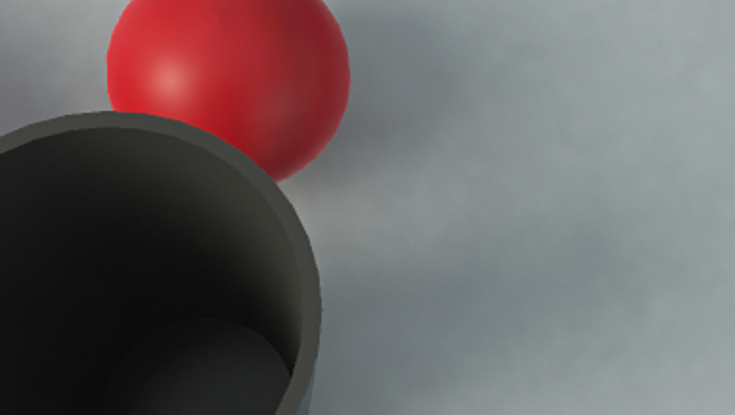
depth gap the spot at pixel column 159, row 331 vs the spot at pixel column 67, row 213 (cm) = 6.5
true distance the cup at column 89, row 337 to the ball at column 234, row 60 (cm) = 7.1
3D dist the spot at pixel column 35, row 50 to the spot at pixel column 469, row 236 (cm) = 12.8
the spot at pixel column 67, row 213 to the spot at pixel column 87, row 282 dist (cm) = 3.0
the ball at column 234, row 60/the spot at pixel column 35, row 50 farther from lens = spot at pixel column 35, row 50
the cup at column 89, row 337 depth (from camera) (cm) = 27.2
